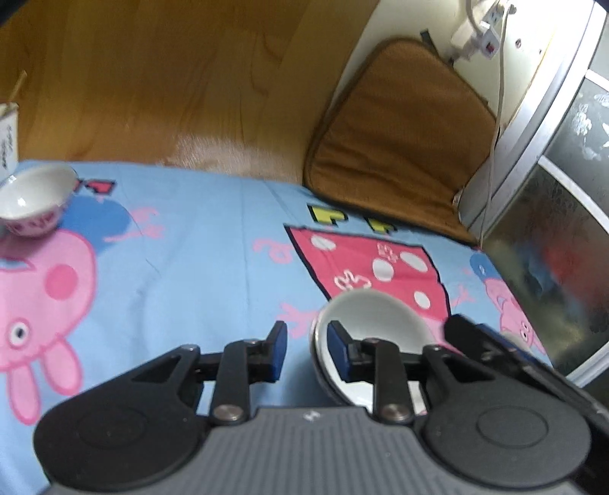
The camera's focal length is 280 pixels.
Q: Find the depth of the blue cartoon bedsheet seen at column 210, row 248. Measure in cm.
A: 23.9 centimetres
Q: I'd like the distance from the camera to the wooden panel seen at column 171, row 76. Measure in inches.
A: 11.1 inches
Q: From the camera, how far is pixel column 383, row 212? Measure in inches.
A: 15.6 inches
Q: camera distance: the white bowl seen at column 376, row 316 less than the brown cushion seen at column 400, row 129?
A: yes
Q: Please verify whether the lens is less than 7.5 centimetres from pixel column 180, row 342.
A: no
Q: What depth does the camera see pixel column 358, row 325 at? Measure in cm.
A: 16.0 centimetres
